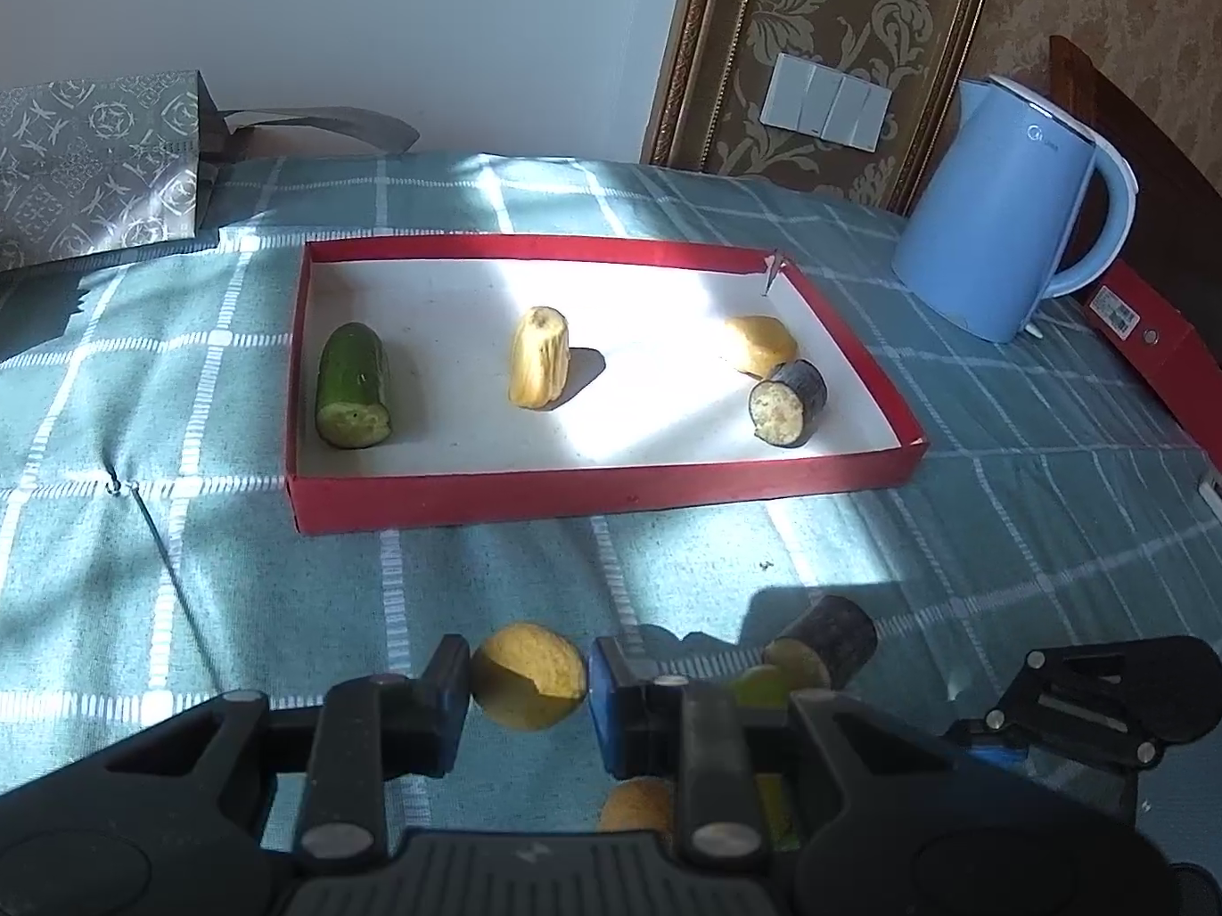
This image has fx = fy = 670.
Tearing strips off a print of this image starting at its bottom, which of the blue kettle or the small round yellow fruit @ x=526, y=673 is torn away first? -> the small round yellow fruit
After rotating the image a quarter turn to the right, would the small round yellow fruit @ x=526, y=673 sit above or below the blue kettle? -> above
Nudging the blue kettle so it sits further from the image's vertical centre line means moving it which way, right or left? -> right
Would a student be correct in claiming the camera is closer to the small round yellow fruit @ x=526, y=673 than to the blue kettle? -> yes
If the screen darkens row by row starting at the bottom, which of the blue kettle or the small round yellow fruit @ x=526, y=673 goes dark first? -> the small round yellow fruit
